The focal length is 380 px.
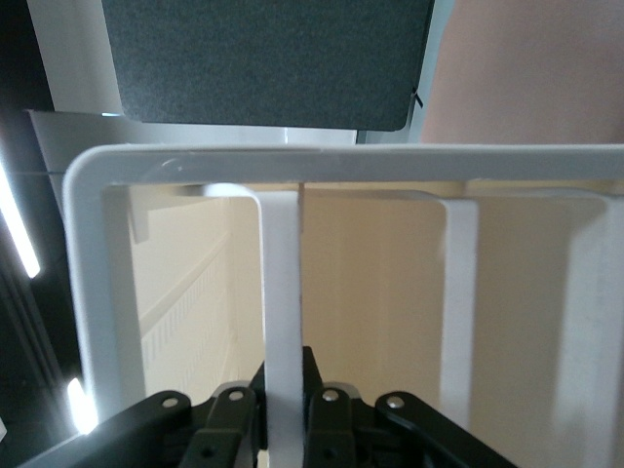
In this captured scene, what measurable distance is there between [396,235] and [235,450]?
0.436ft

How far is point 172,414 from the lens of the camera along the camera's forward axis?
0.351ft

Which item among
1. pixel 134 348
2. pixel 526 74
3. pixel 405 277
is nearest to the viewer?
pixel 134 348

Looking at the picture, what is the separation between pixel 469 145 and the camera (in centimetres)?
13.0

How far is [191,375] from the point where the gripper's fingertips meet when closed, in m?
0.08

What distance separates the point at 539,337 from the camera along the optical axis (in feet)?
0.64

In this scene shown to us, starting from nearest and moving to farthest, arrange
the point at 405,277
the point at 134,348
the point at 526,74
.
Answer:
1. the point at 134,348
2. the point at 405,277
3. the point at 526,74

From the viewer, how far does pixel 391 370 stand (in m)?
0.21

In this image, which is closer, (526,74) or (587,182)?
(587,182)

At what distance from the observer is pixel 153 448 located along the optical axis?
10.4 centimetres

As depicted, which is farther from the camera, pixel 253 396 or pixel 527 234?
pixel 527 234

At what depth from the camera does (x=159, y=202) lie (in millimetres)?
168

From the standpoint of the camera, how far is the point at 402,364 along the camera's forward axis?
0.20 m

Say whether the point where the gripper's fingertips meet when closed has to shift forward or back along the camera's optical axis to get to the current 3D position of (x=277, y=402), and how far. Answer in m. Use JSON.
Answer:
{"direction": "back", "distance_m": 0.039}

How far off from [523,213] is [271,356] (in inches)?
5.78

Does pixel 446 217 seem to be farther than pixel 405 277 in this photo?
No

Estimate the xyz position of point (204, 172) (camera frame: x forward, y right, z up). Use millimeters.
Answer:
(123, -36, 22)

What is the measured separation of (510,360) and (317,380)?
0.13 meters

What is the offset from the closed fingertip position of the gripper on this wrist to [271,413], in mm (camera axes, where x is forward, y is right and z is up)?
(-39, -4, 4)

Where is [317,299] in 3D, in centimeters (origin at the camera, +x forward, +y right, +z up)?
(22.9, 0.1, -3.7)

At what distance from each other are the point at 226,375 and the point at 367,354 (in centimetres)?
13.9

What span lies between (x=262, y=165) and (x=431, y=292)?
3.92 inches

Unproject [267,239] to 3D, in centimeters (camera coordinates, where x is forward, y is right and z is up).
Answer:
(12.1, -1.5, 0.0)

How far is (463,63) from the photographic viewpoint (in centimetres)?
46.2

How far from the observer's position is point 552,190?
6.14 inches

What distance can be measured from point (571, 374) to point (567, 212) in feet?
0.25

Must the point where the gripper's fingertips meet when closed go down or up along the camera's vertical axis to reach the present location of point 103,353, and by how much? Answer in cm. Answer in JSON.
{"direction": "up", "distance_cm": 2.2}
